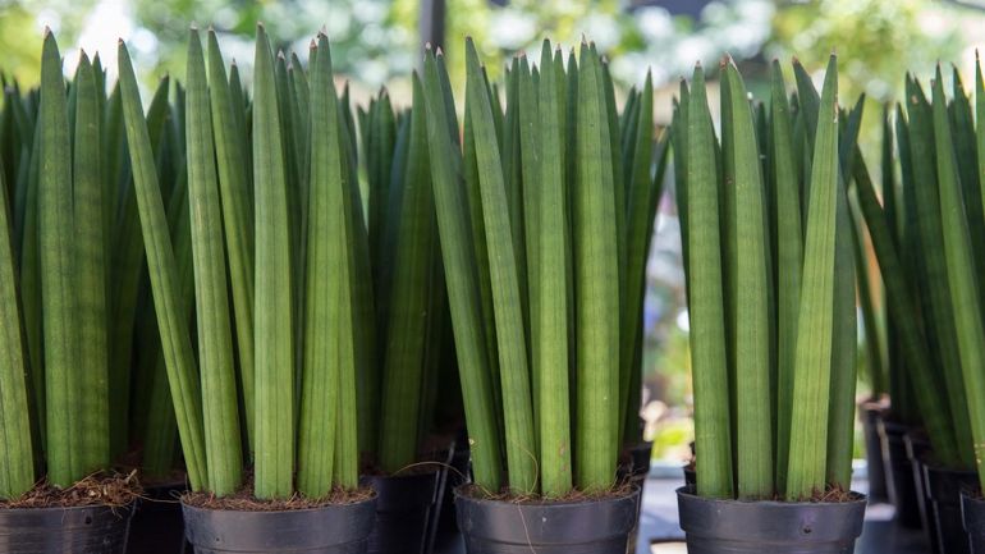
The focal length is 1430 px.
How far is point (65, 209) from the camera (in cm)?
96.6
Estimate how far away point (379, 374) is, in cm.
113.0
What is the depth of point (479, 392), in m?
0.977
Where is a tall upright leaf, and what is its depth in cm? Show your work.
Pixel: (273, 287)
Edges: (261, 26), (276, 494)
Apparent size = √((276 - 261)² + (494 - 26)²) = 468 px
True size ≈ 30.1 cm
Depth = focal length × true size / apparent size = 1430 × 30.1 / 468 = 92.0 cm
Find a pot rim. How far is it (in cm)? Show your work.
Pixel: (284, 512)
Edges: (182, 507), (374, 502)
Apparent size = √((374 - 182)² + (507 - 502)²) = 192 px
True size ≈ 12.6 cm
Depth = focal length × true size / apparent size = 1430 × 12.6 / 192 = 93.8 cm
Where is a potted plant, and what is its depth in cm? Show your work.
Pixel: (768, 321)
Edges: (775, 64), (775, 548)
Apparent size = 548 - 64 = 484 px
True size ≈ 32.5 cm
Depth = focal length × true size / apparent size = 1430 × 32.5 / 484 = 96.0 cm
